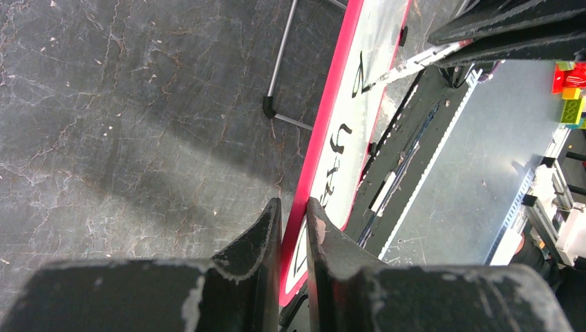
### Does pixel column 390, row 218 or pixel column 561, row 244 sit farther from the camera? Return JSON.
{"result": "pixel column 561, row 244"}

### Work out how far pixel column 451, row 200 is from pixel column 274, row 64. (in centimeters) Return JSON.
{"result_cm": 43.7}

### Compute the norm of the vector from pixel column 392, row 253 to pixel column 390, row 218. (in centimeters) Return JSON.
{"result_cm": 6.8}

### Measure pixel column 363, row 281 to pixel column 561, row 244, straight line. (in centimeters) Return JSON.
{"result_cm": 118.6}

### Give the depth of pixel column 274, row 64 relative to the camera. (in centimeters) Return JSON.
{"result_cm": 33.7}

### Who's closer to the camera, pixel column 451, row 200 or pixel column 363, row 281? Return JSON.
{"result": "pixel column 363, row 281"}

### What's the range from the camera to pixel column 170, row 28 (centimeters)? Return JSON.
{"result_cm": 27.7}

